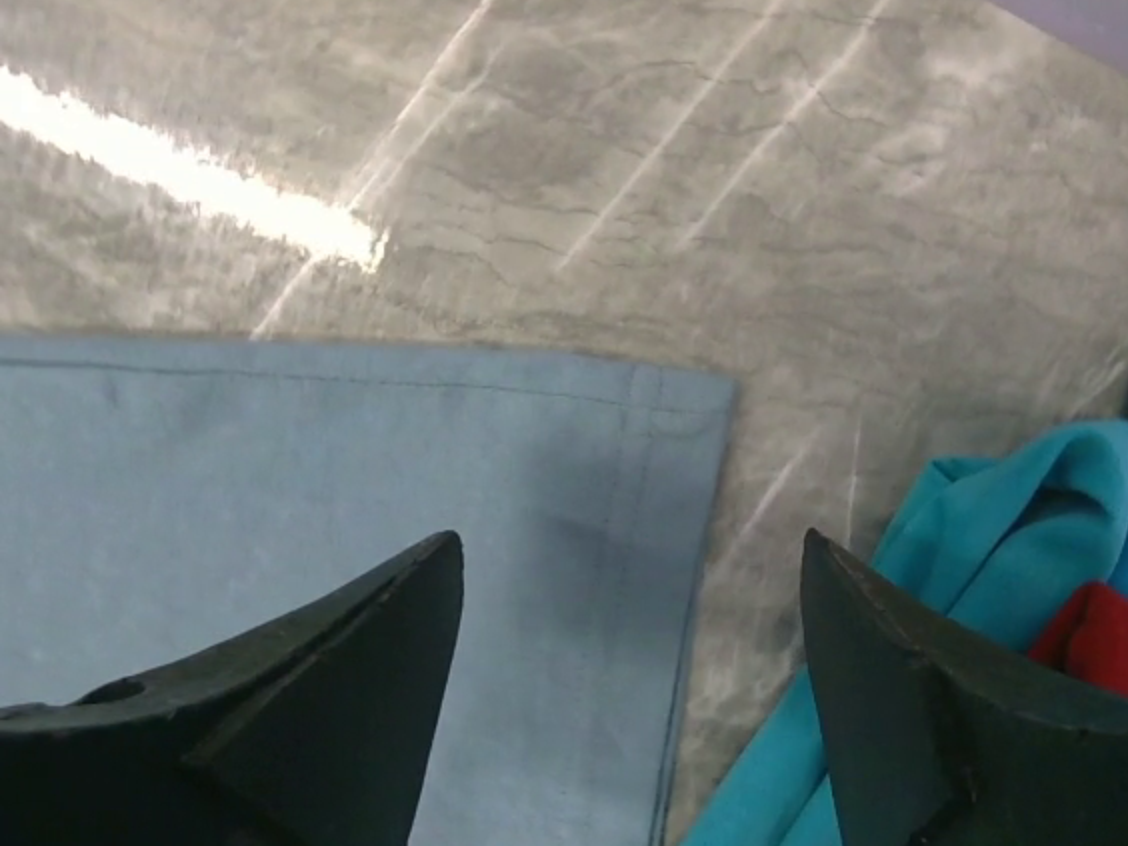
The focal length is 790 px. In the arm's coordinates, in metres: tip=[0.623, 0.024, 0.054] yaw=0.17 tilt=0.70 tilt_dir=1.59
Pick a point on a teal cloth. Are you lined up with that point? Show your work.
Teal cloth: at (1001, 519)
Where the gripper would land if it went straight down: (616, 509)
Error right in the picture ≈ 0.078 m
Error up in the picture ≈ 0.003 m
Picture right, in the arm's axes = (cos(yaw), sin(yaw)) = (cos(0.17), sin(0.17)) = (0.986, 0.169)
Picture up, in the arm's axes = (-sin(yaw), cos(yaw)) = (-0.169, 0.986)
Move = error right · picture right + error up · picture up = 0.078 · (0.986, 0.169) + 0.003 · (-0.169, 0.986) = (0.076, 0.016) m
Goal = tip + move = (0.623, 0.024) + (0.076, 0.016) = (0.699, 0.040) m
Length of the move = √(0.076² + 0.016²) = 0.078 m
Lined up (within 0.02 m)? 0.078 ≥ 0.02, so no
